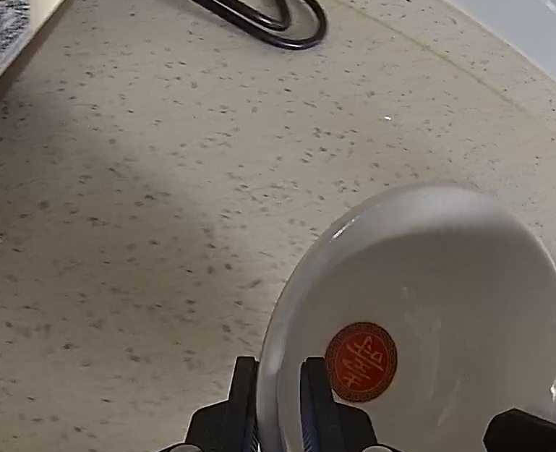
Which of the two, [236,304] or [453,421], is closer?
[453,421]

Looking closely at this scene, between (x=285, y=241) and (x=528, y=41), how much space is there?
10.20 inches

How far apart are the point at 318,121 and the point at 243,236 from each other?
84 millimetres

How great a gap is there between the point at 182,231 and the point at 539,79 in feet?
1.026

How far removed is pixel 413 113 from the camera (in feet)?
0.921

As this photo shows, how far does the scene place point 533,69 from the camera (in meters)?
0.308

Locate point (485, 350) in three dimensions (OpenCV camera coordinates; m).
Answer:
(0.077, 0.045, 0.148)

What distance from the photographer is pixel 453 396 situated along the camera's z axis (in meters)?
0.150

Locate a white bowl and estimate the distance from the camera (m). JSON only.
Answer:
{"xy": [438, 304], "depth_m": 0.152}

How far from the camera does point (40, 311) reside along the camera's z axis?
163mm

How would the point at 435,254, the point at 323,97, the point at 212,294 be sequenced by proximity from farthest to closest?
the point at 323,97
the point at 212,294
the point at 435,254

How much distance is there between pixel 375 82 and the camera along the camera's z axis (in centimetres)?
27.7

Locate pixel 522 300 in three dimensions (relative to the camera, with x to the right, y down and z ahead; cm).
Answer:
(8.7, 2.6, 14.0)

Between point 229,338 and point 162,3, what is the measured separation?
7.64 inches

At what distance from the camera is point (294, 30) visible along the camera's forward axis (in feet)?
0.861

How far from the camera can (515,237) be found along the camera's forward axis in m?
0.135

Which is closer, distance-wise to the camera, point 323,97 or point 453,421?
point 453,421

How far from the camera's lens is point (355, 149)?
0.249m
